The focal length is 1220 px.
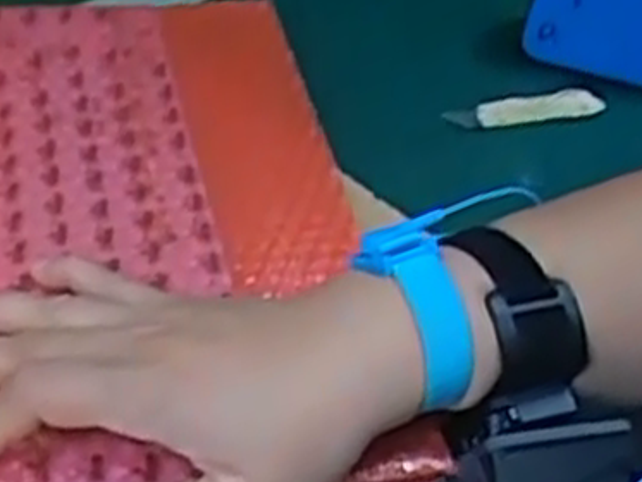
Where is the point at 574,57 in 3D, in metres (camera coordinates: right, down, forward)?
(0.142, -0.103, 0.695)

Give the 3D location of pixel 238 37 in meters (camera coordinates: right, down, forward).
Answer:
(-0.045, -0.111, 0.659)

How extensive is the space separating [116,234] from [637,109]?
31.0 centimetres

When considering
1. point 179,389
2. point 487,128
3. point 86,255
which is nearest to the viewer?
point 179,389

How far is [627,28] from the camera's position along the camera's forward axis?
0.684 meters

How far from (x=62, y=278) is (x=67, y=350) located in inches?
2.40

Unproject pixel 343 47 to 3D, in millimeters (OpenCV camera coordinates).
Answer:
(13, -110, 692)

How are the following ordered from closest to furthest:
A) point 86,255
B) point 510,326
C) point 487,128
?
1. point 510,326
2. point 86,255
3. point 487,128

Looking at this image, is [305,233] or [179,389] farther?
[305,233]

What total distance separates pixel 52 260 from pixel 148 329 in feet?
0.260

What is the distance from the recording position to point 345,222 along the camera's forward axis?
0.558m

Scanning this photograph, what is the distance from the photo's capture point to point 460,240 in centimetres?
47.2

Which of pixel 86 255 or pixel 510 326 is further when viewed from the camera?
pixel 86 255

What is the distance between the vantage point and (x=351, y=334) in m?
0.444

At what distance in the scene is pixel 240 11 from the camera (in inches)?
26.44

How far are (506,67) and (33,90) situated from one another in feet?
0.867

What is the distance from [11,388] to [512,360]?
0.598ft

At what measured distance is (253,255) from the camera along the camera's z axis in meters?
0.528

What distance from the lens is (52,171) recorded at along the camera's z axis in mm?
543

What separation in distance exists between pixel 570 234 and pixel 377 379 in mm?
114

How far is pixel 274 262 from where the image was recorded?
529 mm

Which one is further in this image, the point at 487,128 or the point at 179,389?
the point at 487,128

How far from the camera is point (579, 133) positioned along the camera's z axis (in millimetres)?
664
